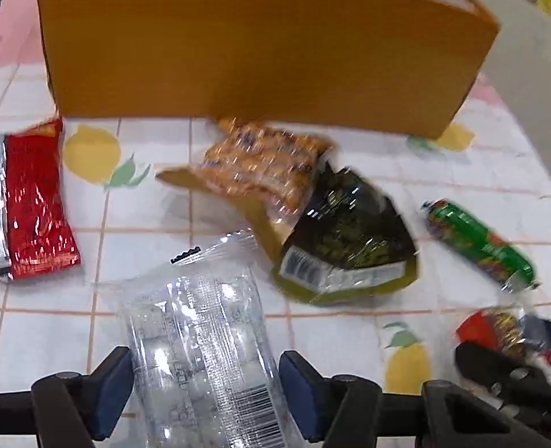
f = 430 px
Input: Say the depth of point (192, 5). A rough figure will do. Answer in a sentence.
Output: From where the picture was taken, point (192, 5) is about 8 in away.
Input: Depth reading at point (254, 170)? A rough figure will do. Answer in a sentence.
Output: In this image, the depth of point (254, 170) is roughly 9 in.
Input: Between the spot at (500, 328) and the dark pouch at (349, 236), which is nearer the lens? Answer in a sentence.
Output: Between the dark pouch at (349, 236) and the spot at (500, 328), the one more in the foreground is the spot at (500, 328).
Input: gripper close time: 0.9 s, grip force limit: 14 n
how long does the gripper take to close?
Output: 0.9 s
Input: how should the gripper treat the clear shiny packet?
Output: hold it gently by its sides so the thin wrapper doesn't get crushed or torn.
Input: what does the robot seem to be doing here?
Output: it seems to be picking up or moving packets on a table.
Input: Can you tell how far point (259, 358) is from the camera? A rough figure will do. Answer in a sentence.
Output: Point (259, 358) lies at roughly 6 in from the camera.
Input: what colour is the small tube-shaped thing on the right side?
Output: it's mostly green.
